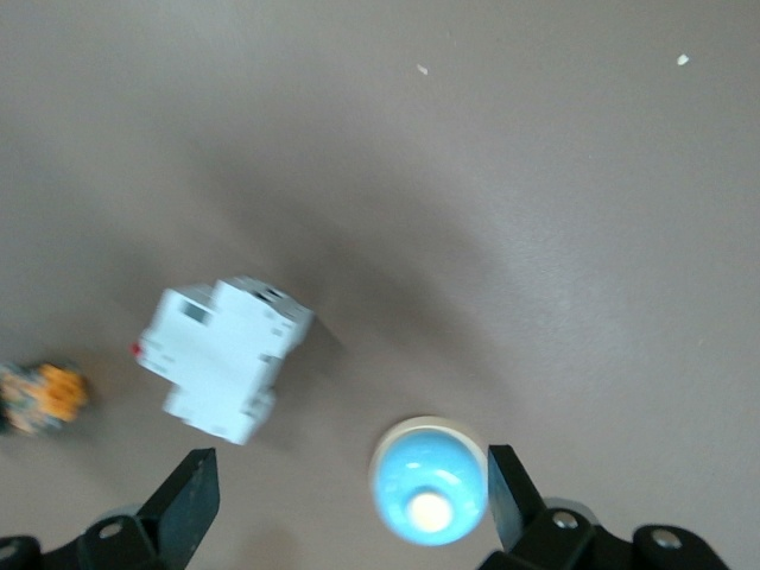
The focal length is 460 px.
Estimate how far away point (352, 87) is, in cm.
24.3
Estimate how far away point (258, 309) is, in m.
0.226
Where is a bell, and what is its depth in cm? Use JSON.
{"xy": [428, 481], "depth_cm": 22.6}
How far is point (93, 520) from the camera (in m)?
0.289
